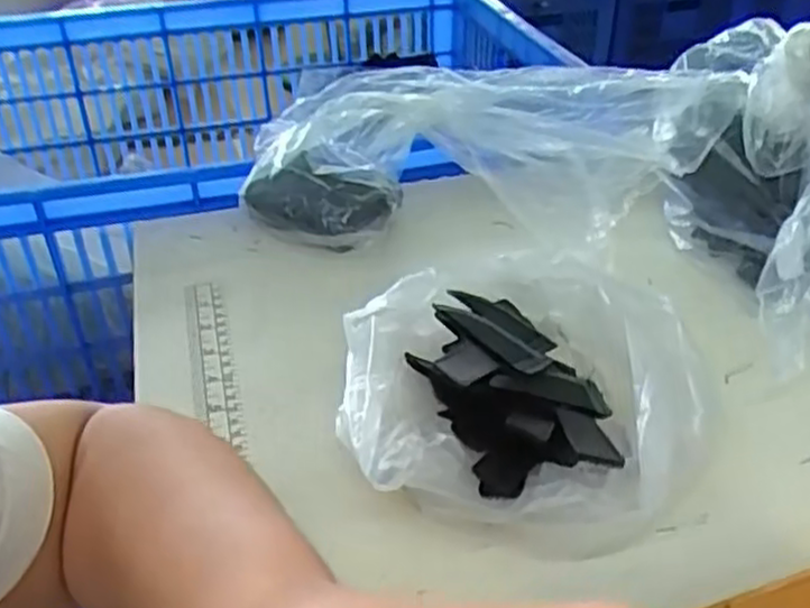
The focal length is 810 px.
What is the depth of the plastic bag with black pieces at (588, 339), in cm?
41.3
